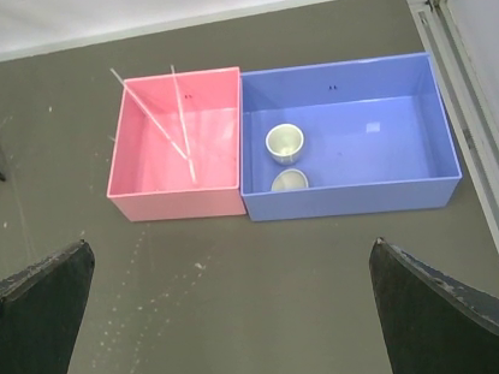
The fingertips would draw level with the small white round cup at (292, 178) after a forward move of 28.7 cm.
For alignment with the small white round cup at (292, 178), the direction of travel is right.
